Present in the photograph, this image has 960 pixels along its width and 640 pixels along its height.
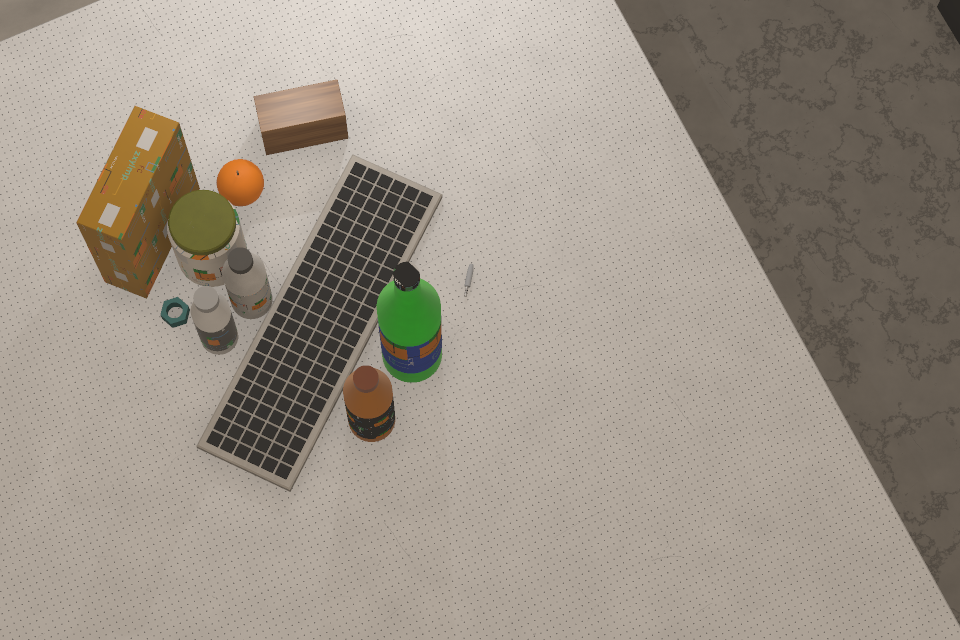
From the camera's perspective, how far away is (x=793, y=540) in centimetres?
258.7

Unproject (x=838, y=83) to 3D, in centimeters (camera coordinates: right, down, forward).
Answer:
(59.8, -39.5, 351.0)

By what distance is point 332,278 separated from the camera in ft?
8.76

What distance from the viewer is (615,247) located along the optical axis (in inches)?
106.53

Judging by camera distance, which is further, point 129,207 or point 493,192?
point 493,192

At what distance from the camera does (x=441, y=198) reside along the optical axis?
8.920 feet

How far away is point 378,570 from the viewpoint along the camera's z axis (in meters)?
2.57

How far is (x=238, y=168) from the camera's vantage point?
8.780 ft

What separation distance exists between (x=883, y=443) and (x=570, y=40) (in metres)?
0.92

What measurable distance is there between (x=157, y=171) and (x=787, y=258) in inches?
49.72

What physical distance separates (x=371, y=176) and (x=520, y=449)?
0.41 meters

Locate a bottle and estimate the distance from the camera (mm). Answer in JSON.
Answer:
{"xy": [369, 404], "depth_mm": 2489}

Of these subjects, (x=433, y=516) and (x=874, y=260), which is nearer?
(x=433, y=516)

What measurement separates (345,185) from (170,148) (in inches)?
10.71

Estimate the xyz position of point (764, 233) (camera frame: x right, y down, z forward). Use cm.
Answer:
(46.3, -14.1, 342.4)

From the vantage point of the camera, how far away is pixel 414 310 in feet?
7.99

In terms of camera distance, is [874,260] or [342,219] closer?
[342,219]

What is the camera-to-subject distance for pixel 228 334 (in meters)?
2.60
